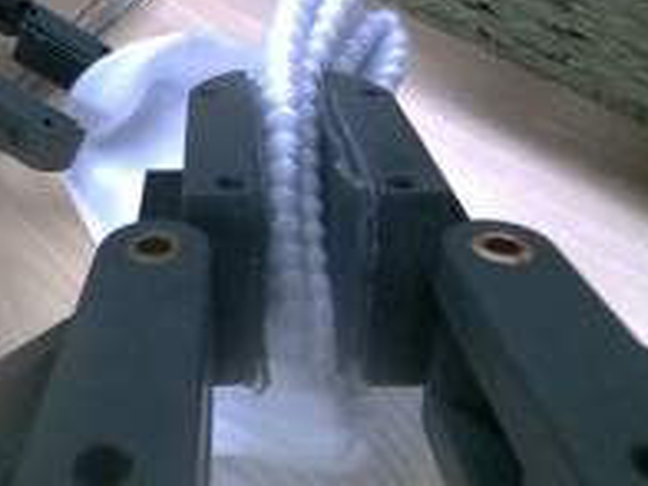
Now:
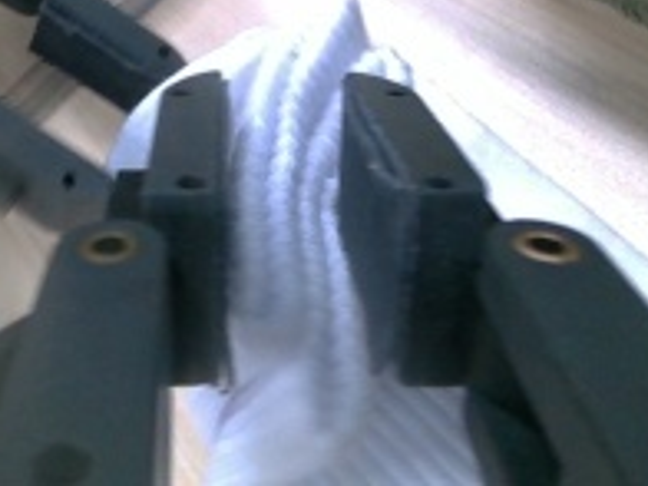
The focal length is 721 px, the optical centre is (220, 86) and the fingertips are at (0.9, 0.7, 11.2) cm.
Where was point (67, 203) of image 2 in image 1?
[46, 139]
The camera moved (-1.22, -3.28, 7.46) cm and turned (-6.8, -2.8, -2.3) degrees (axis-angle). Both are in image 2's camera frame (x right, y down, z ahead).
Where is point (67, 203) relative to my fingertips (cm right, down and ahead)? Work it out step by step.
Match in image 1: (46, 139)
Lens distortion: small
Without the rotation = (46, 139) rotated by (6.8, 2.8, 2.3) degrees = (83, 47)
Shift in y = 47 - 203 = -156 px
Pixels from centre = 47 - 86 = -39 px
Depth = (focal length * move down - pixels from centre * move ahead) / shift = (721 * (-3.28) - (-39) * 7.46) / (-156) = (-2364.88 - (-290.94)) / (-156) = -2073.94 / (-156) = 13.3 cm
Right of the camera = (x - centre x) * depth / focal length = (67 - 220) * 13.3 / 721 = -2.8 cm
Down from the camera = (y - centre y) * depth / focal length = (203 - 86) * 13.3 / 721 = 2.2 cm
From the fingertips = (right, down, depth) - fingertips = (-2.8, 2.2, 13.3) - (0.9, 0.7, 11.2) = (-3.7, 1.5, 2.1) cm
Would closing now pinch that exact spot? no
